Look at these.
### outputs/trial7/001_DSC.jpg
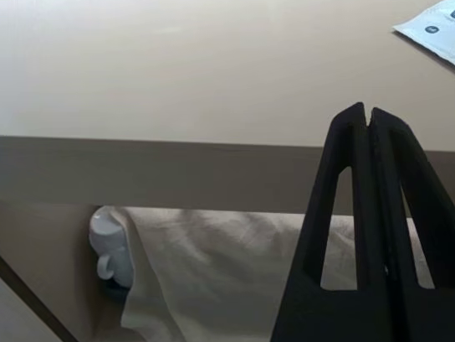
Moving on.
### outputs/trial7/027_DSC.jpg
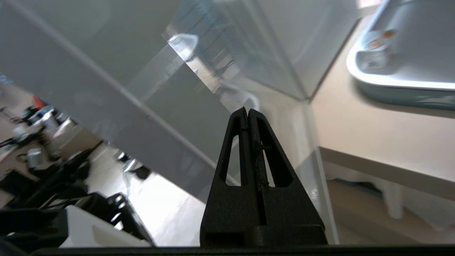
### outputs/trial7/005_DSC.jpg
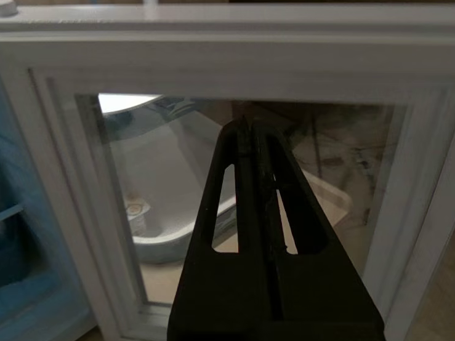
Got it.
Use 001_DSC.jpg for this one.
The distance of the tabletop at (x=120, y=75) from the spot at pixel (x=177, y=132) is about 9.4 centimetres.
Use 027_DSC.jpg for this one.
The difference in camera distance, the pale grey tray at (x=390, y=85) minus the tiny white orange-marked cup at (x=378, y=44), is -7.5 centimetres.
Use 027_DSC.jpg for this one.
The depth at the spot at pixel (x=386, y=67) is 51.1 centimetres.
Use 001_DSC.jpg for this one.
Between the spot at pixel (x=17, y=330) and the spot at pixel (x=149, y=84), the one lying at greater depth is the spot at pixel (x=17, y=330).
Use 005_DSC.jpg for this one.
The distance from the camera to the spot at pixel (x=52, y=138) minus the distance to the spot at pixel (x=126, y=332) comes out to -18.6 centimetres.
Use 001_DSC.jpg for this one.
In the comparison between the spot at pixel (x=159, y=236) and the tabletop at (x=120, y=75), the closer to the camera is the tabletop at (x=120, y=75).
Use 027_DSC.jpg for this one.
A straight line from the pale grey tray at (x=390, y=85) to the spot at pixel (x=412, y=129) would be 8.5 centimetres long.
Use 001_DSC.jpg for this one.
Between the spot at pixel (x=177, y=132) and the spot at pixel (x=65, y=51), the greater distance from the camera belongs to the spot at pixel (x=65, y=51).
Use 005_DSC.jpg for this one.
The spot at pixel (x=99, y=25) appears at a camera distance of 27.6 centimetres.
